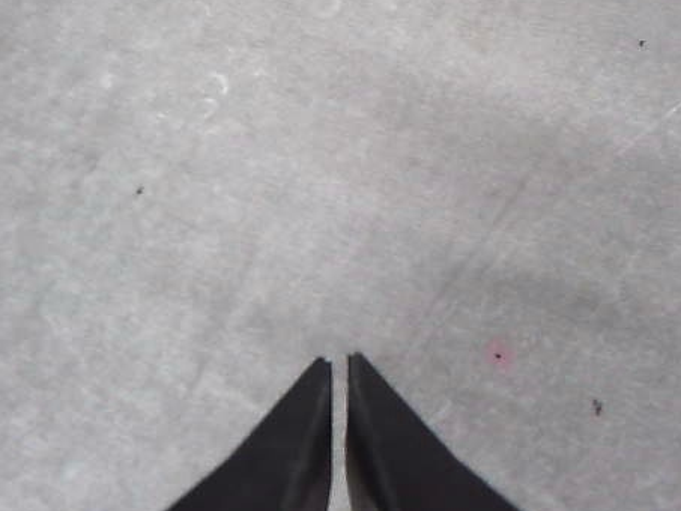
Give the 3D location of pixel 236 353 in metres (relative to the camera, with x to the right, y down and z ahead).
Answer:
(-0.039, 0.037, 0.259)

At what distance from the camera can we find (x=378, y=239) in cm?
26.7

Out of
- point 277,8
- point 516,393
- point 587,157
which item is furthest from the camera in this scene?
point 277,8

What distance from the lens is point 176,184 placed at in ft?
0.92

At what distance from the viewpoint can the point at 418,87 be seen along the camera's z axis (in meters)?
0.28

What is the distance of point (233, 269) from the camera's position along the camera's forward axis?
0.27 m

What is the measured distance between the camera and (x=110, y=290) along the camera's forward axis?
0.27 metres

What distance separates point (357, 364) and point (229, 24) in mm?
222

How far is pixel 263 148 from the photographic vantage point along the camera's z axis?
28.2 cm

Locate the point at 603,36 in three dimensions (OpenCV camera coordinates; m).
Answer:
(0.111, -0.092, 0.283)

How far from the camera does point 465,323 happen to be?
0.26 meters

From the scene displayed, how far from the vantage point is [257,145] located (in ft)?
0.93

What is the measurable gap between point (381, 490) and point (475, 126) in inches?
8.52

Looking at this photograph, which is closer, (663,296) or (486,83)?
(663,296)

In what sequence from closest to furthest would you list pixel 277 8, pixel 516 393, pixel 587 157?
1. pixel 516 393
2. pixel 587 157
3. pixel 277 8

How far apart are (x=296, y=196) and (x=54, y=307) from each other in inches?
4.13

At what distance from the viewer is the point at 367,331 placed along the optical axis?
257mm

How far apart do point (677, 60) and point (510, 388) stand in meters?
0.15

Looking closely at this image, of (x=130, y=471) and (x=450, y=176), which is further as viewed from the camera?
(x=450, y=176)

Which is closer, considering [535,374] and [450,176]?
[535,374]

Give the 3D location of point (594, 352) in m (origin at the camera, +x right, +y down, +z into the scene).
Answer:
(0.092, 0.035, 0.249)

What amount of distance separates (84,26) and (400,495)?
0.29 m

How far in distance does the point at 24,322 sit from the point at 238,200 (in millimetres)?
96
